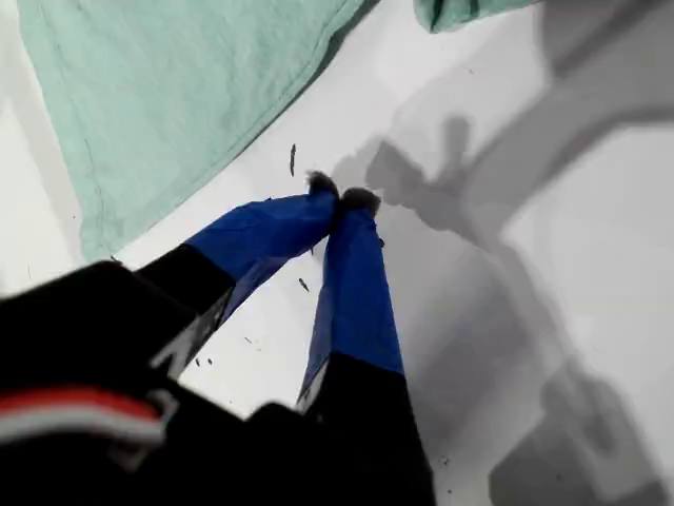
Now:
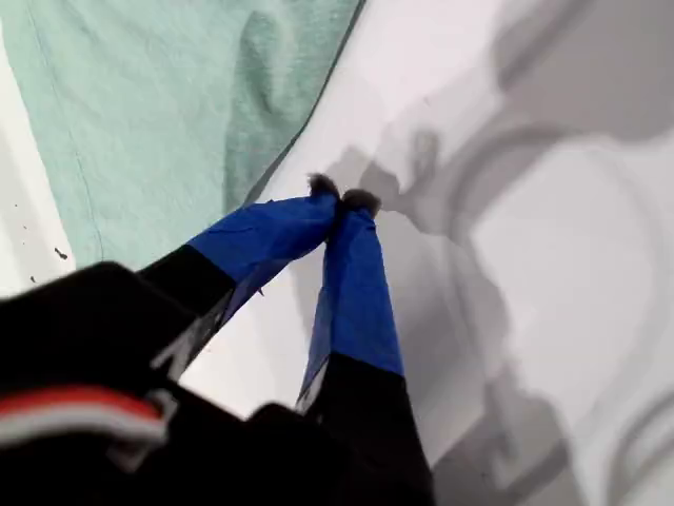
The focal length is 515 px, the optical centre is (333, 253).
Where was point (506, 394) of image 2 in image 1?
[570, 398]
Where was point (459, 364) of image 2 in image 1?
[515, 365]
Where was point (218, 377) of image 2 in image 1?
[262, 388]
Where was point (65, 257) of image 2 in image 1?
hidden
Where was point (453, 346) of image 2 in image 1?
[506, 346]
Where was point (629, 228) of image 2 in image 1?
out of view
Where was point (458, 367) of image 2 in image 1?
[514, 369]
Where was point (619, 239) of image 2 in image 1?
out of view
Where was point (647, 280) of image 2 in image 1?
out of view
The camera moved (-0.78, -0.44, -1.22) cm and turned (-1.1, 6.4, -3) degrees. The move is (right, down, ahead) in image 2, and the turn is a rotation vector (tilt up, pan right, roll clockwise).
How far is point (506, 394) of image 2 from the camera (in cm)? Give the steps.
In image 1: (570, 398)
Lens distortion: small
Without the rotation = (570, 398) rotated by (1.1, -6.4, 3) degrees = (495, 392)
Parallax in x = 495 - 506 = -11 px
Pixels from centre = 495 - 333 = 162 px
Depth = (focal length * move right - pixels from centre * move ahead) / parallax = (515 * (-0.78) - 162 * (-1.22)) / (-11) = (-401.7 - (-197.64)) / (-11) = -204.06 / (-11) = 18.6 cm
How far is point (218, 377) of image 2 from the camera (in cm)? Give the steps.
In image 1: (262, 388)
Lens distortion: small
Without the rotation = (262, 388) rotated by (1.1, -6.4, 3) degrees = (196, 375)
Parallax in x = 196 - 218 = -22 px
Pixels from centre = 196 - 333 = -137 px
Depth = (focal length * move right - pixels from centre * move ahead) / parallax = (515 * (-0.78) - (-137) * (-1.22)) / (-22) = (-401.7 - 167.14) / (-22) = -568.84 / (-22) = 25.9 cm
